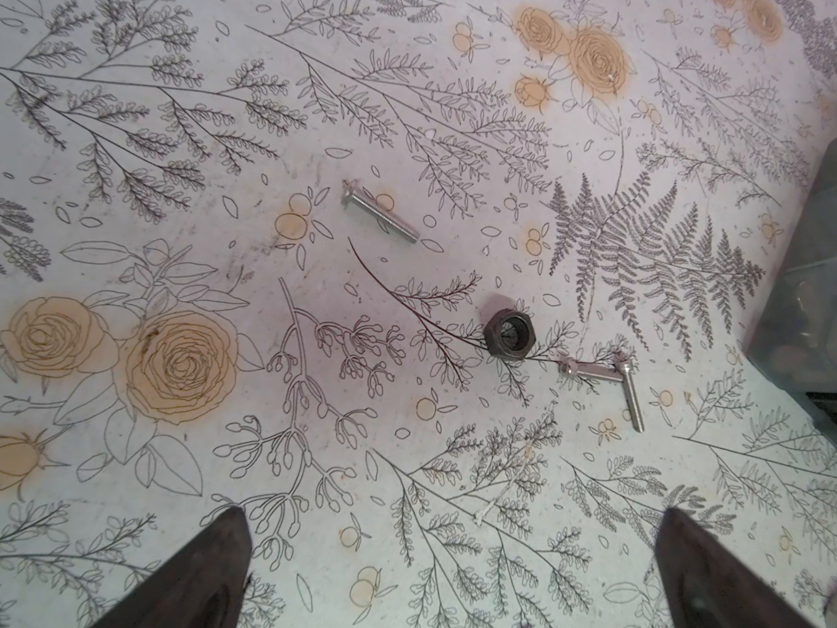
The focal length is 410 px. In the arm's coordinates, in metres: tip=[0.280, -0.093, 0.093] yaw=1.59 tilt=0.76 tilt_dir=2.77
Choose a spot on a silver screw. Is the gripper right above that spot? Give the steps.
Silver screw: pixel (351, 191)
Where the gripper would land: (390, 463)
Gap right in the picture ~ -0.022 m
Gap up in the picture ~ 0.109 m
Picture right, in the arm's axes = (cos(yaw), sin(yaw)) = (cos(1.59), sin(1.59)) = (-0.019, 1.000)
Picture up, in the arm's axes = (-sin(yaw), cos(yaw)) = (-1.000, -0.019)
Move = gap right * picture right + gap up * picture up = -0.022 * (-0.019, 1.000) + 0.109 * (-1.000, -0.019) = (-0.109, -0.024) m
Target = tip + move = (0.280, -0.093) + (-0.109, -0.024) = (0.171, -0.117) m
Length of the move = sqrt((-0.109)**2 + (-0.024)**2) = 0.112 m
Lined up (within 0.02 m)? 0.112 >= 0.02, so no
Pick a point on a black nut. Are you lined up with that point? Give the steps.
Black nut: pixel (511, 328)
Where the gripper would land: (390, 463)
Gap right in the picture ~ 0.056 m
Gap up in the picture ~ 0.055 m
Picture right, in the arm's axes = (cos(yaw), sin(yaw)) = (cos(1.59), sin(1.59)) = (-0.019, 1.000)
Picture up, in the arm's axes = (-sin(yaw), cos(yaw)) = (-1.000, -0.019)
Move = gap right * picture right + gap up * picture up = 0.056 * (-0.019, 1.000) + 0.055 * (-1.000, -0.019) = (-0.056, 0.055) m
Target = tip + move = (0.280, -0.093) + (-0.056, 0.055) = (0.224, -0.038) m
Length of the move = sqrt((-0.056)**2 + 0.055**2) = 0.078 m
Lined up (within 0.02 m)? 0.078 >= 0.02, so no
